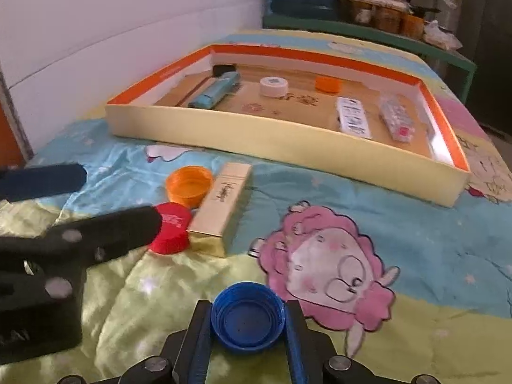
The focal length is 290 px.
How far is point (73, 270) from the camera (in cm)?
7.5
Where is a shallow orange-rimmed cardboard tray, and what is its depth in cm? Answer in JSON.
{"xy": [438, 178], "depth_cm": 16.3}
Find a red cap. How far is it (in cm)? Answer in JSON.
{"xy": [171, 239], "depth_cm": 14.6}
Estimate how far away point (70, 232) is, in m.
0.082
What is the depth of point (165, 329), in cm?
12.3
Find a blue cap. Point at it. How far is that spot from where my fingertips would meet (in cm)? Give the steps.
Where the fingertips would meet: at (252, 313), depth: about 12.9 cm
Blue cap: at (249, 315), depth: about 11.8 cm
Forward = object depth - fingertip depth = 11.8 - 12.9 = -1.1 cm
Right of the fingertips: about -0.2 cm
Down from the fingertips: about -0.2 cm
Straight-line distance = sqrt(forward^2 + right^2 + down^2) = sqrt((-1.1)^2 + (-0.2)^2 + (-0.2)^2) = 1.1 cm
